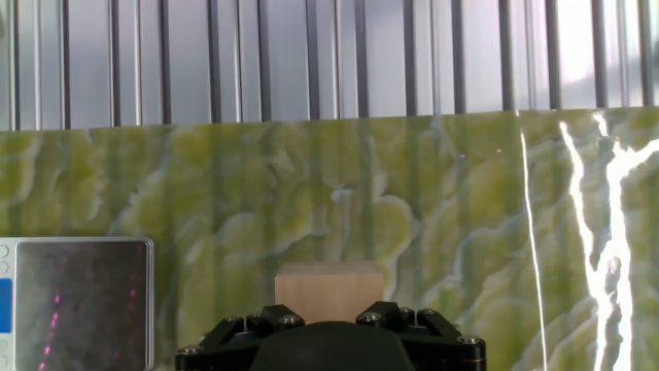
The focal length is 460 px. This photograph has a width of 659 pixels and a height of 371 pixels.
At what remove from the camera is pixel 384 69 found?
1.259 feet

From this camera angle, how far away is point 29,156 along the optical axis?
37.0 cm

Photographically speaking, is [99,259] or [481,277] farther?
[481,277]

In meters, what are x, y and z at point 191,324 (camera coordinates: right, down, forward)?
(-0.114, 0.105, 0.372)

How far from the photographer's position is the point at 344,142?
14.95 inches

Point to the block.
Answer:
(330, 284)

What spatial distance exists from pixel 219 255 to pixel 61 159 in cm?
14.7

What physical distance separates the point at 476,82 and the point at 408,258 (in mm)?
155

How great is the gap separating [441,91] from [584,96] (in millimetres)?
120

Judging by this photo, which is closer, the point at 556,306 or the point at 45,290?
the point at 45,290

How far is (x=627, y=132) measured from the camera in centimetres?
38.8

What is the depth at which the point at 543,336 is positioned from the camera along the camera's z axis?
0.38m

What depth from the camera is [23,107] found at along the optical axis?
37.3 cm

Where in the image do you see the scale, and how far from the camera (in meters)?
(82,301), 0.355 meters

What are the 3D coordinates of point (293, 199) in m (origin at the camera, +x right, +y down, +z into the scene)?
(-0.032, 0.006, 0.377)

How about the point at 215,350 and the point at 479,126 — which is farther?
the point at 479,126

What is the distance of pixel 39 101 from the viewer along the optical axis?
37.4 cm

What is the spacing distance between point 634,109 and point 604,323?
0.586ft

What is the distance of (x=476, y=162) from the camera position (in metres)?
0.38
